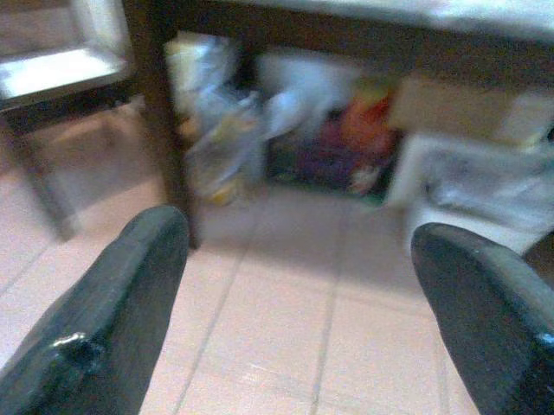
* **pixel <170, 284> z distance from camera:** 8.7 centimetres
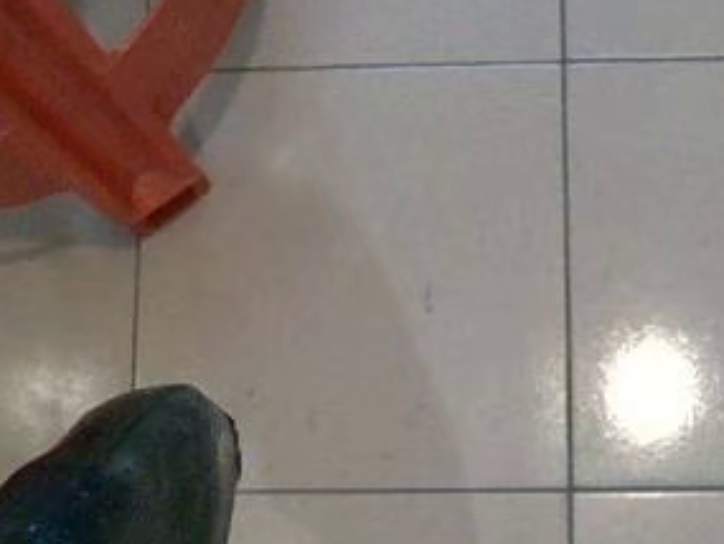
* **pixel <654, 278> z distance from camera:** 65.6 centimetres
